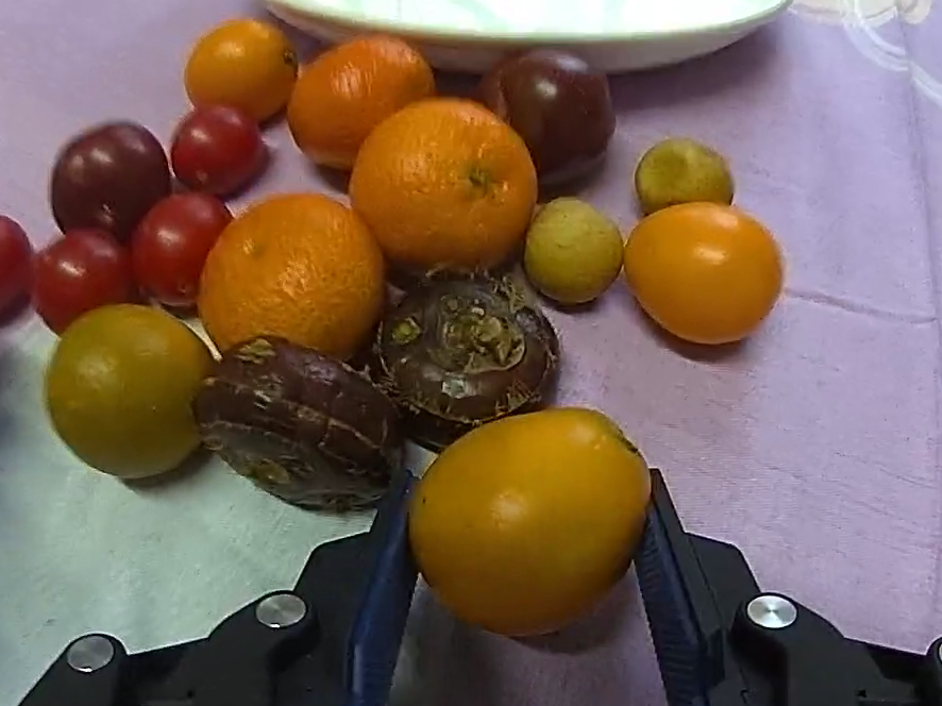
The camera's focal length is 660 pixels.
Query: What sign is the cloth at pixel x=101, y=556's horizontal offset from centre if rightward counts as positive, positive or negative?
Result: negative
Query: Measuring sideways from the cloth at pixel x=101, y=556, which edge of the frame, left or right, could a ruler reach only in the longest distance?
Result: right
